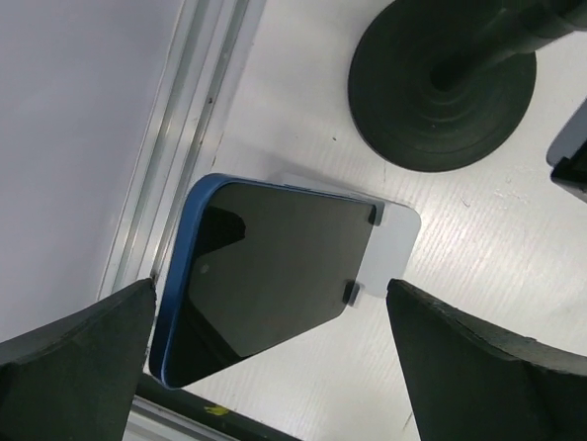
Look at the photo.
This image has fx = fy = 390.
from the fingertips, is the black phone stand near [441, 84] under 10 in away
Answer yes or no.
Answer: Yes.
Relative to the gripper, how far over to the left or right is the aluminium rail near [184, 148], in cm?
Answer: I'd say 6.8 cm to the left.
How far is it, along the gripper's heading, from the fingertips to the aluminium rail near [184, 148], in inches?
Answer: 6.5 in in the pointing direction.
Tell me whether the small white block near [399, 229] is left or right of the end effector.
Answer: Right for the small white block near [399, 229].
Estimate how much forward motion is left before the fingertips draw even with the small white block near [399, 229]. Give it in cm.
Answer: Approximately 9.5 cm.
